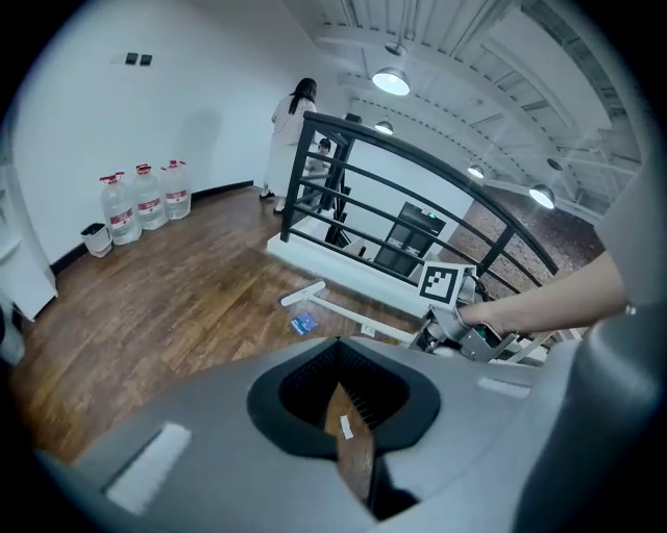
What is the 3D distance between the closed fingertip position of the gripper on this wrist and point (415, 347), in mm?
196

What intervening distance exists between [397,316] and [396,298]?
0.142 meters

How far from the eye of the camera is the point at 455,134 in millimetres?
3187

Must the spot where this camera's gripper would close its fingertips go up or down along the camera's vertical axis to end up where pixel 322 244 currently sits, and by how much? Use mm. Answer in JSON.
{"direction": "up", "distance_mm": 180}

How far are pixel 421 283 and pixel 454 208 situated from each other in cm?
644.0

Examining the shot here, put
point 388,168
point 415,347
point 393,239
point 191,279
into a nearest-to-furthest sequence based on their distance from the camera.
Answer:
point 415,347, point 191,279, point 388,168, point 393,239

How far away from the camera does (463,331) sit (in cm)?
17.2

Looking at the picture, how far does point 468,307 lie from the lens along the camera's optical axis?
18.5 cm

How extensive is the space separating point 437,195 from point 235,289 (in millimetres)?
6118

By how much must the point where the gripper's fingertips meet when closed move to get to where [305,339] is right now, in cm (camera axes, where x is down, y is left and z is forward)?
(34.3, 14.9, 63.2)

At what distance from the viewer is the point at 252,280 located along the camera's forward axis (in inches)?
35.95

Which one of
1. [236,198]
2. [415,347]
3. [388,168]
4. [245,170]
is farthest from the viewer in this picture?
[388,168]

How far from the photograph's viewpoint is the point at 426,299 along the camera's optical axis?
216mm

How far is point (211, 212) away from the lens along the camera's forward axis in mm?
1327

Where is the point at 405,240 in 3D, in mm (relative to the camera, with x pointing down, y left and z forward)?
(-880, -3026, 6245)

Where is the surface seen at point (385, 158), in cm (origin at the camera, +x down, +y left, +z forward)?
(-332.4, -164.5, 440.1)

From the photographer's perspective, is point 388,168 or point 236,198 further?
point 388,168

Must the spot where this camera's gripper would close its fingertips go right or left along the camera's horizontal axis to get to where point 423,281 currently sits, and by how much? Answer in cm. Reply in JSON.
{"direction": "right", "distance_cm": 13.4}

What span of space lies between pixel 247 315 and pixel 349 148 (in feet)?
6.330

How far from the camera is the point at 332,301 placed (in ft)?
3.289

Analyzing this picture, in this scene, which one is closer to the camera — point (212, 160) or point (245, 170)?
point (212, 160)

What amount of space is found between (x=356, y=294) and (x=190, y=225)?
153.3 centimetres

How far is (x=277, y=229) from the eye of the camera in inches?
58.17

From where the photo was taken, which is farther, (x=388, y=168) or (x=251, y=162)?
(x=388, y=168)

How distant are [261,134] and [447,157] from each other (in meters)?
5.525

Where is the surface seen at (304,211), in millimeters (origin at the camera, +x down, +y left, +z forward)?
(-332, 192, 1005)

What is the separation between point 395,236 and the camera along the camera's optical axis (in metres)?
6.264
